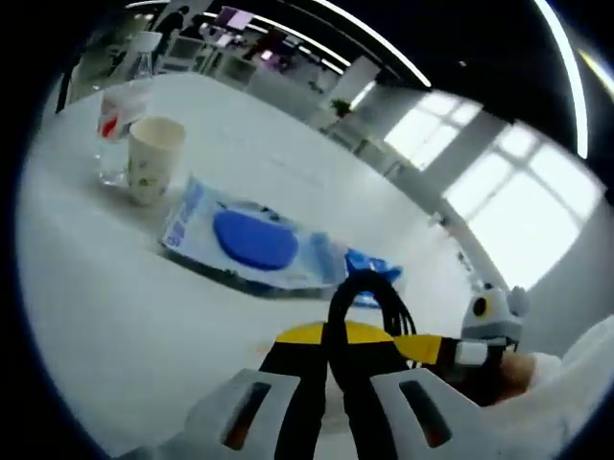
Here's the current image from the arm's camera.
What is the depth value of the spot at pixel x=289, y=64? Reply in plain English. In this image, the depth of the spot at pixel x=289, y=64 is roughly 190.8 centimetres.
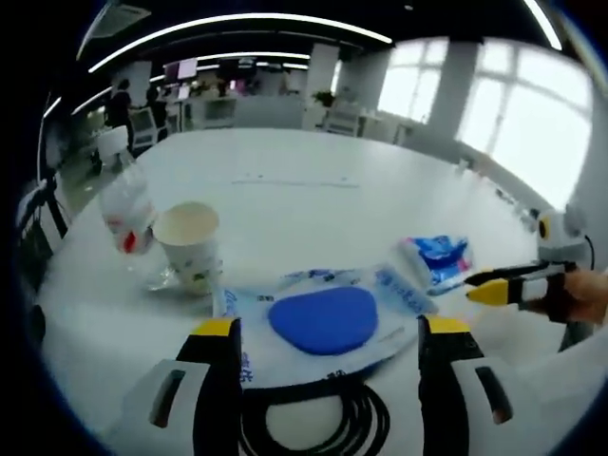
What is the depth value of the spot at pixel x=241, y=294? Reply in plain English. In this image, the depth of the spot at pixel x=241, y=294 is roughly 18.0 centimetres.
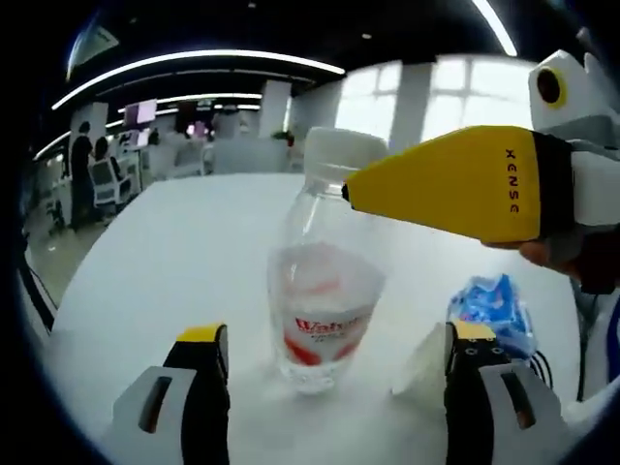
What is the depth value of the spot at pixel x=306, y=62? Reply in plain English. In this image, the depth of the spot at pixel x=306, y=62 is roughly 292.9 centimetres.
